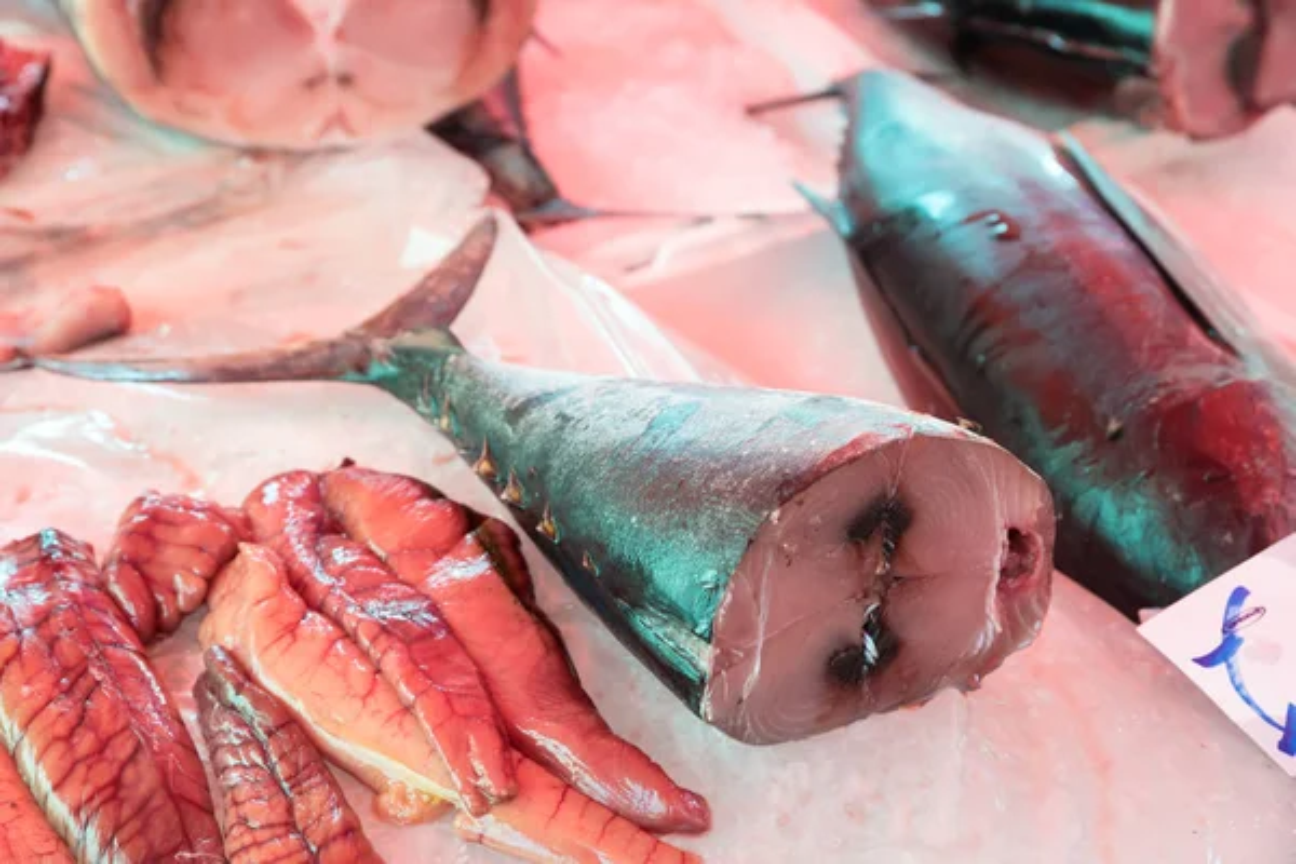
Please estimate how far the white price tag at <1243, 646> lies from the fish tail at <325, 353>. No need to be exact.
Answer: 441 mm
How big is the cut fish body at <722, 513> along its longest side? No need to be exact.
Answer: 372 mm
